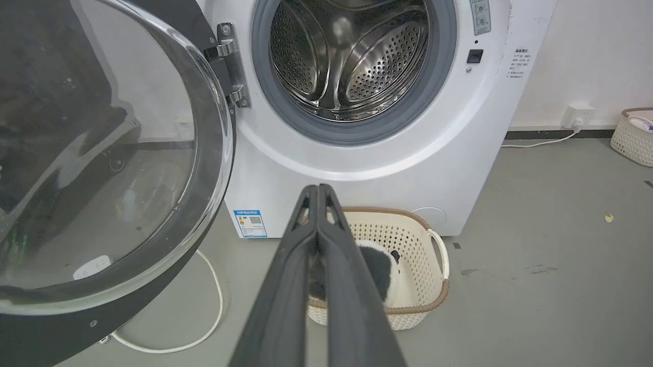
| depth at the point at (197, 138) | 35 centimeters |
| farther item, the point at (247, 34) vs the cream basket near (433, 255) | The cream basket near (433, 255) |
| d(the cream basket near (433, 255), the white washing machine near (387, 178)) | 18 centimeters |
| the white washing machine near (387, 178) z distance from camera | 54 centimeters |
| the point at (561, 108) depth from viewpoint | 97 centimeters |
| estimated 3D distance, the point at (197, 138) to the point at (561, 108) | 132 centimeters |
